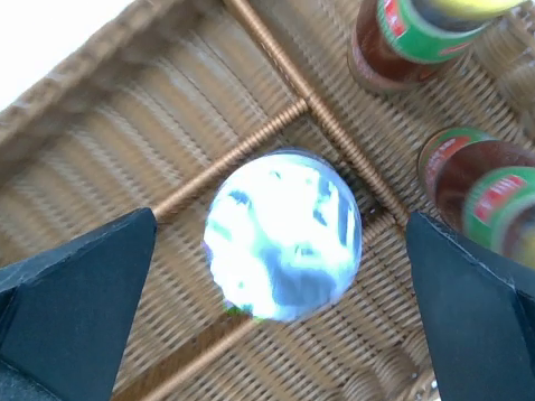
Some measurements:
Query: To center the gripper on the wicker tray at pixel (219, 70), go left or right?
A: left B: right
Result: A: left
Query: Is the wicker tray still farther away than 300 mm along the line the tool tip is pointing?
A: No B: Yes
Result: A: No
